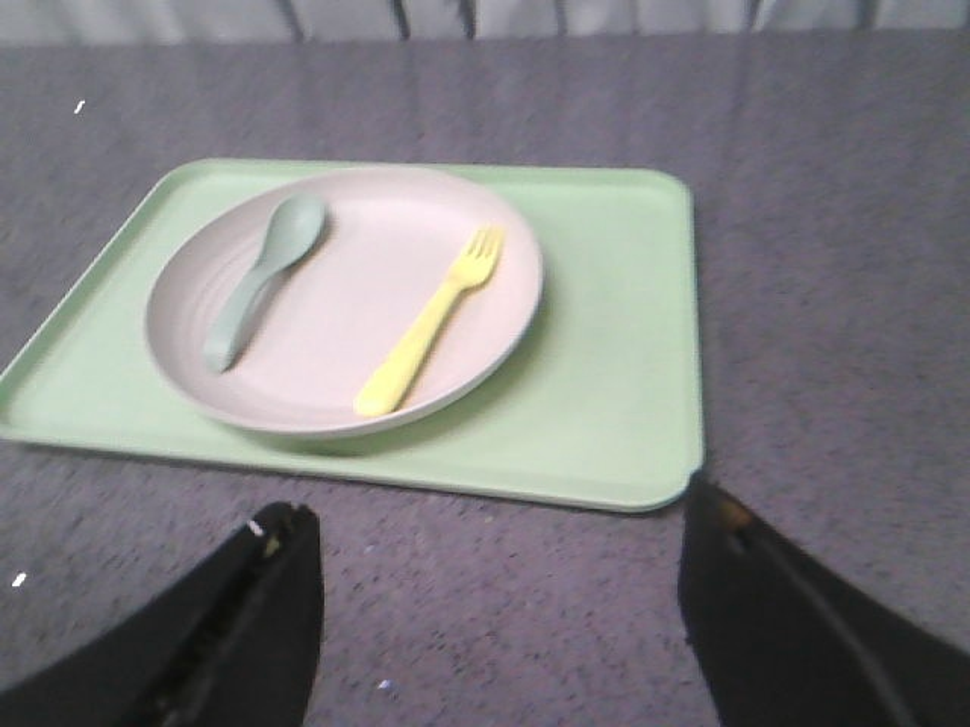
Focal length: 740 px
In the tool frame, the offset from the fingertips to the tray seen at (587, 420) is 4.9 cm to the right, 9.4 cm down and 23.8 cm forward.
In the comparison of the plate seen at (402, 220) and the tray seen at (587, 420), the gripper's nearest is the tray.
